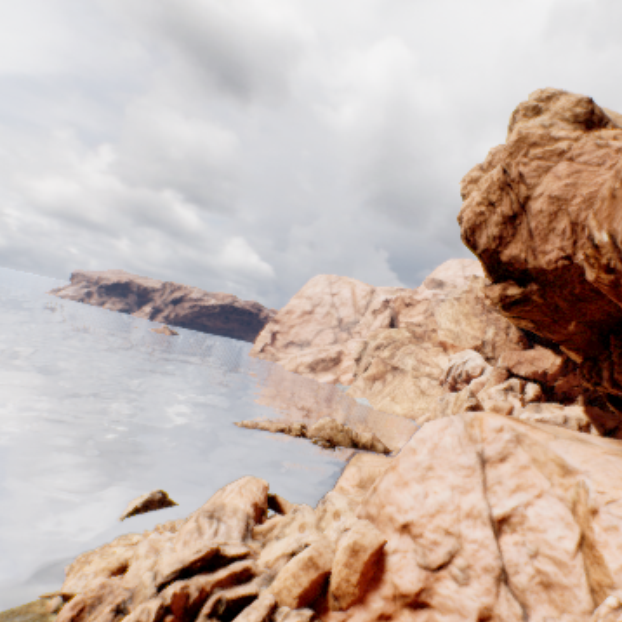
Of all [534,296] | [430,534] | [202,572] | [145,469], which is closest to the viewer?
[430,534]

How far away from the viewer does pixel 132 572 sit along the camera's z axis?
19355 millimetres

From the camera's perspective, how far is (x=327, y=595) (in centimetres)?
1589

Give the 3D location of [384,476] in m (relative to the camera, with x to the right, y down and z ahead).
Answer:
(2.33, 5.04, 16.62)

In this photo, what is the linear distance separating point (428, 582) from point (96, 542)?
18815 mm

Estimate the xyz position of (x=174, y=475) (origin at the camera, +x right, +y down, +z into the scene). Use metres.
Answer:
(-9.15, 11.47, 40.14)

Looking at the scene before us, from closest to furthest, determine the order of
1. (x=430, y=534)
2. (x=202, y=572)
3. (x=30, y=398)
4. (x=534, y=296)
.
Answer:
(x=430, y=534) → (x=202, y=572) → (x=534, y=296) → (x=30, y=398)

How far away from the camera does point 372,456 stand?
2153 centimetres

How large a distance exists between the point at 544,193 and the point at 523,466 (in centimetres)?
3253

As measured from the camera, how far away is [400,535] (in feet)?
51.7

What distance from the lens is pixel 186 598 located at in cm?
1592

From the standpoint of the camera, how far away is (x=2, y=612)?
2123 centimetres

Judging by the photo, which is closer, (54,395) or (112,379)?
(54,395)

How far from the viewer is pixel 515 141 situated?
147 ft

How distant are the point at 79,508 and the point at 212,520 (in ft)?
49.2

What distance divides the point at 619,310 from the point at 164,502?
35.4 meters

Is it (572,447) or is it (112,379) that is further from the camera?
(112,379)

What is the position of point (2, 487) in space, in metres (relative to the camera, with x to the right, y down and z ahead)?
(-16.43, 9.64, 32.65)

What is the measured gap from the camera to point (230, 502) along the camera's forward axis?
814 inches

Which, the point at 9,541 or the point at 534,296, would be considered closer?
the point at 9,541

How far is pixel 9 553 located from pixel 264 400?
5612 cm

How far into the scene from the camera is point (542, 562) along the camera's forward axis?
13.3m

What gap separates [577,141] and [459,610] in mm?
39410
